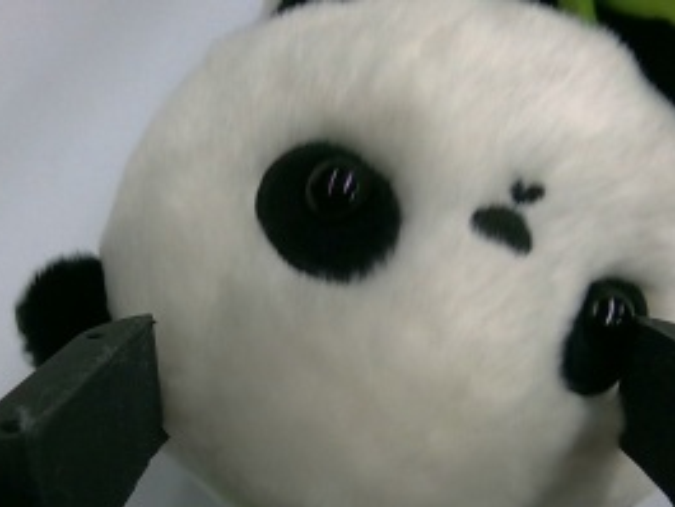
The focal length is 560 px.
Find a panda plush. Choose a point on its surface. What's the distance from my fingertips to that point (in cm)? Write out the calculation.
Where the fingertips would meet: at (385, 343), depth ~ 11.4 cm
Panda plush: at (419, 169), depth ~ 9.3 cm
Ahead = object depth - fingertip depth = 9.3 - 11.4 = -2.1 cm
Right of the fingertips ~ 0.4 cm
Down from the fingertips ~ -3.1 cm
Straight-line distance = sqrt(ahead**2 + right**2 + down**2) = sqrt((-2.1)**2 + 0.4**2 + (-3.1)**2) = 3.8 cm
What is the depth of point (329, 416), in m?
0.097
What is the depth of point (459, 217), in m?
0.094
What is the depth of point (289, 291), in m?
0.096
